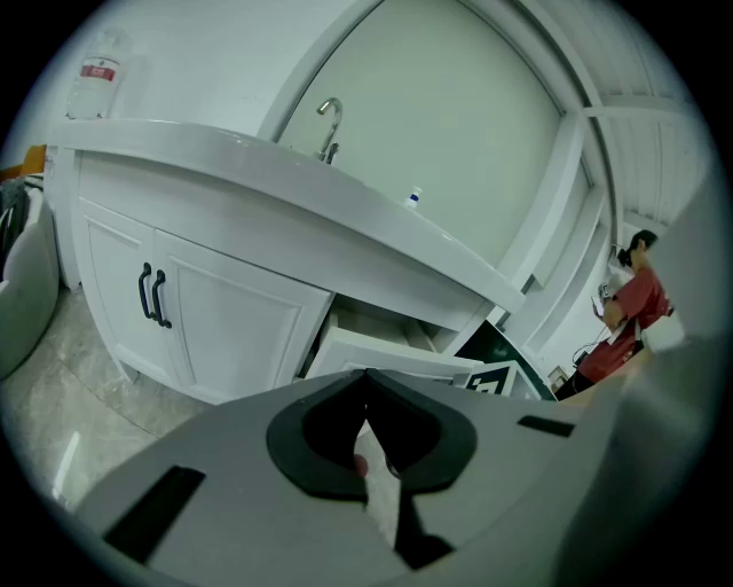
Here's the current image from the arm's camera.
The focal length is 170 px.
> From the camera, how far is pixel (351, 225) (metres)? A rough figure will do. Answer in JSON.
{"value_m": 0.17}
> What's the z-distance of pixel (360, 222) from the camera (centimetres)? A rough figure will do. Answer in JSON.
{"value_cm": 17}
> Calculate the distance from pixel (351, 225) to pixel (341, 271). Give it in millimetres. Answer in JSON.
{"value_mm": 72}
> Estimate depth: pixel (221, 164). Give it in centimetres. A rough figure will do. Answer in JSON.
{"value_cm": 12}
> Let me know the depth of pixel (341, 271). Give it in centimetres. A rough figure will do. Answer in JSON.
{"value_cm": 23}
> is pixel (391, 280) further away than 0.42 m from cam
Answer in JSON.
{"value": false}
